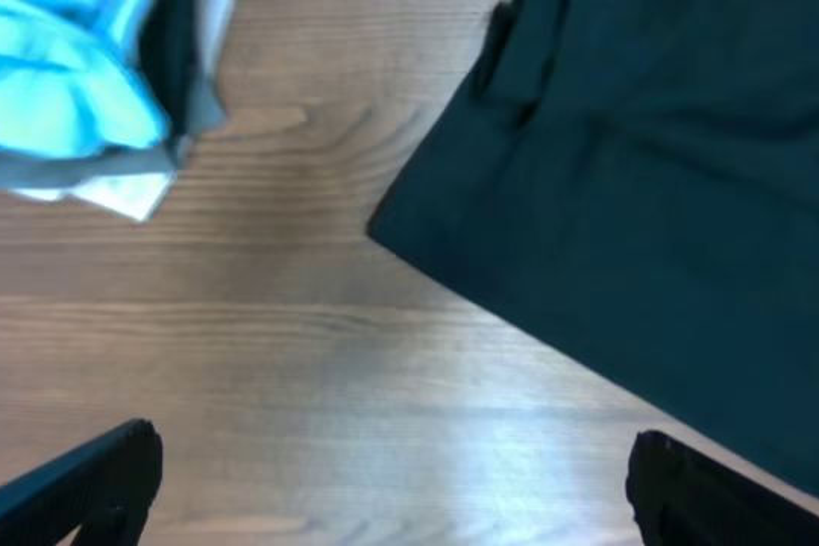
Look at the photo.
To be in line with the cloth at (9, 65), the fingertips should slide 14.5 centimeters left.
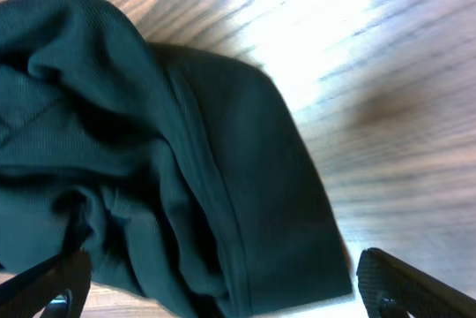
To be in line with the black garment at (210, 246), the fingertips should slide 0.8 centimeters left.
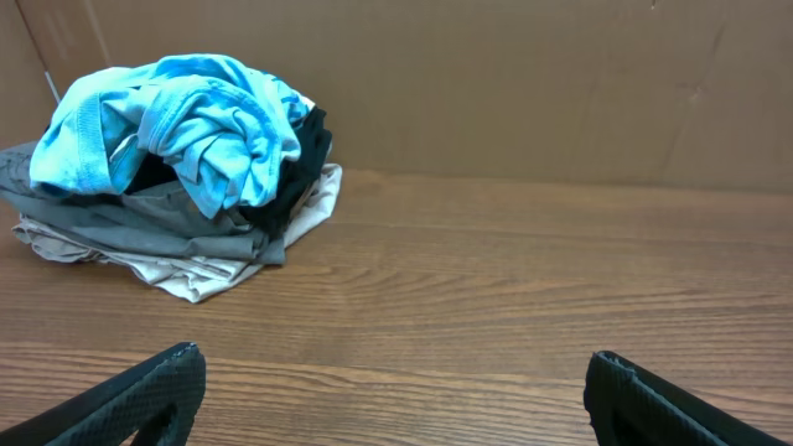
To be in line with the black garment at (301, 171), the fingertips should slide 9.7 centimeters left.
